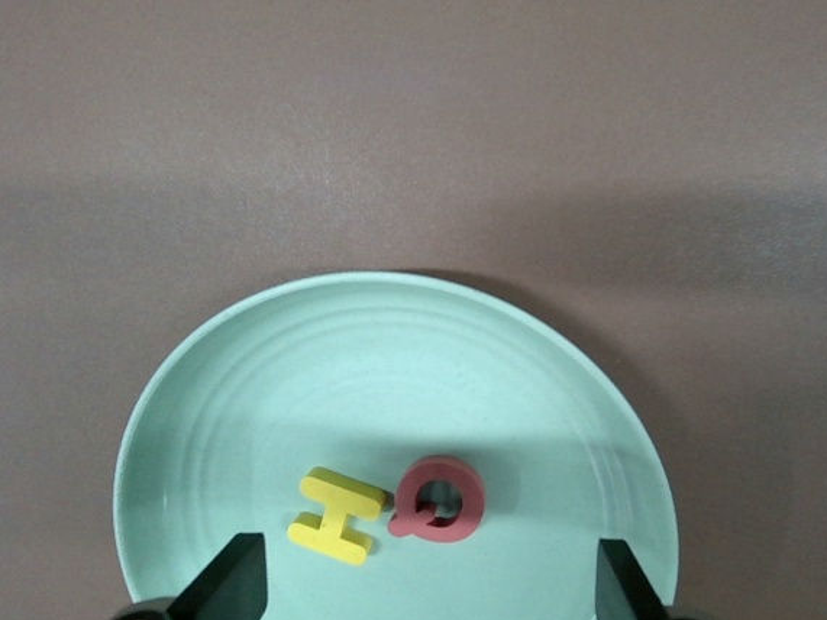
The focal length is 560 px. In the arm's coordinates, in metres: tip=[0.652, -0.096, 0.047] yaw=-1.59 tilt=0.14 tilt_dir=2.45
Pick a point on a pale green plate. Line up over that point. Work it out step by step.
Pale green plate: at (358, 375)
Going straight down, the gripper lands at: (451, 497)
Gap right in the picture ≈ -0.033 m
Gap up in the picture ≈ 0.045 m
Picture right, in the arm's axes = (cos(yaw), sin(yaw)) = (cos(-1.59), sin(-1.59)) = (-0.019, -1.000)
Picture up, in the arm's axes = (-sin(yaw), cos(yaw)) = (1.000, -0.019)
Move = gap right * picture right + gap up * picture up = -0.033 * (-0.019, -1.000) + 0.045 * (1.000, -0.019) = (0.046, 0.032) m
New position = tip + move = (0.652, -0.096) + (0.046, 0.032) = (0.698, -0.064) m
Length of the move = sqrt(0.046^2 + 0.032^2) = 0.056 m
Lined up to begin with (within 0.02 m)? 0.056 >= 0.02, so no
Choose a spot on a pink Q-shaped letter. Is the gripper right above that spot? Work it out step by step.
Pink Q-shaped letter: at (416, 517)
Going straight down, the gripper lands at: (451, 497)
Gap right in the picture ≈ -0.012 m
Gap up in the picture ≈ -0.006 m
Picture right, in the arm's axes = (cos(yaw), sin(yaw)) = (cos(-1.59), sin(-1.59)) = (-0.019, -1.000)
Picture up, in the arm's axes = (-sin(yaw), cos(yaw)) = (1.000, -0.019)
Move = gap right * picture right + gap up * picture up = -0.012 * (-0.019, -1.000) + (-0.006) * (1.000, -0.019) = (-0.006, 0.012) m
New position = tip + move = (0.652, -0.096) + (-0.006, 0.012) = (0.646, -0.084) m
Length of the move = sqrt((-0.006)^2 + 0.012^2) = 0.013 m
Lined up (within 0.02 m)? 0.013 < 0.02, so yes
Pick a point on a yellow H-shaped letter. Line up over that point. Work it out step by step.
Yellow H-shaped letter: at (326, 535)
Going straight down, the gripper lands at: (451, 497)
Gap right in the picture ≈ -0.047 m
Gap up in the picture ≈ -0.015 m
Picture right, in the arm's axes = (cos(yaw), sin(yaw)) = (cos(-1.59), sin(-1.59)) = (-0.019, -1.000)
Picture up, in the arm's axes = (-sin(yaw), cos(yaw)) = (1.000, -0.019)
Move = gap right * picture right + gap up * picture up = -0.047 * (-0.019, -1.000) + (-0.015) * (1.000, -0.019) = (-0.014, 0.047) m
New position = tip + move = (0.652, -0.096) + (-0.014, 0.047) = (0.638, -0.049) m
Length of the move = sqrt((-0.014)^2 + 0.047^2) = 0.049 m
Lined up to begin with (within 0.02 m)? 0.049 >= 0.02, so no
